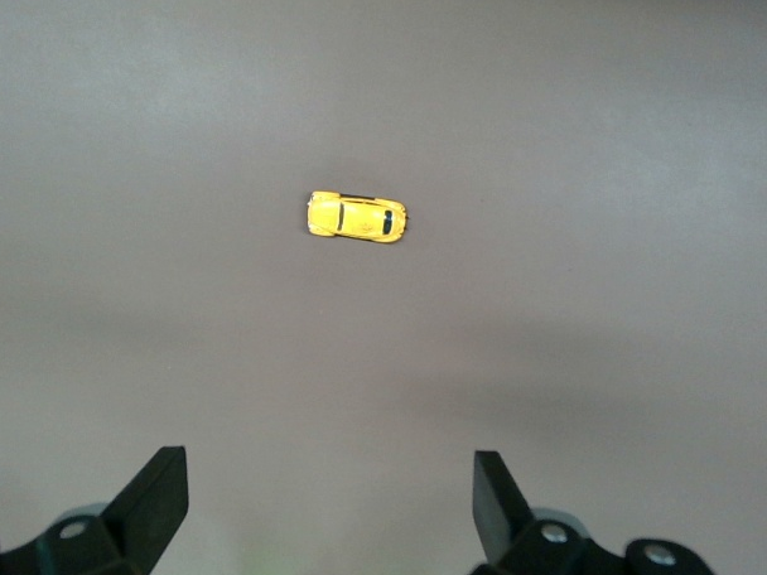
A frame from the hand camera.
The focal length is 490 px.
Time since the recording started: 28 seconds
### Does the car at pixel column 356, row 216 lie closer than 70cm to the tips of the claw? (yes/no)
Yes

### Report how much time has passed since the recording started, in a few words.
28 seconds

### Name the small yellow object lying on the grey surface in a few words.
A toy car.

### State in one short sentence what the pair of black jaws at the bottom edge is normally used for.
They are used to grasp and hold objects.

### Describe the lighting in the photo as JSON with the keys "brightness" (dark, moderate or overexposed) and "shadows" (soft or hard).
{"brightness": "moderate", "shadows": "soft"}

